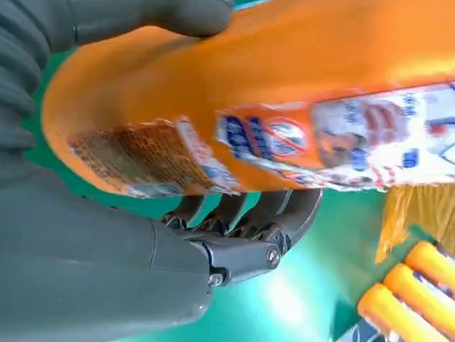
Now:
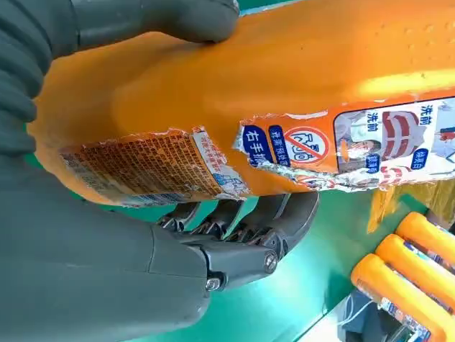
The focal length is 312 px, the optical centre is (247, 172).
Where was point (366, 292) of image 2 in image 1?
[373, 324]
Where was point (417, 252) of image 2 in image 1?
[427, 284]
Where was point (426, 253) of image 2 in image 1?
[436, 285]
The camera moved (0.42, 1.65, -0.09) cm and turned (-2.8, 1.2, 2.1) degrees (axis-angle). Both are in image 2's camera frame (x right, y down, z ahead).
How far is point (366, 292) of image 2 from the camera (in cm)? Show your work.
In image 1: (373, 324)
Lens distortion: small
With the camera's turn undone = (373, 324) rotated by (2.8, -1.2, -2.1) degrees = (368, 300)
Disparity in y = 300 - 292 = 8 px, too small to triangulate
Depth: about 71.6 cm
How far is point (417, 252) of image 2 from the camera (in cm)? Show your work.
In image 1: (427, 284)
Lens distortion: small
With the camera's turn undone = (427, 284) rotated by (2.8, -1.2, -2.1) degrees = (419, 260)
Disparity in y = 260 - 252 = 8 px, too small to triangulate
Depth: about 72.6 cm
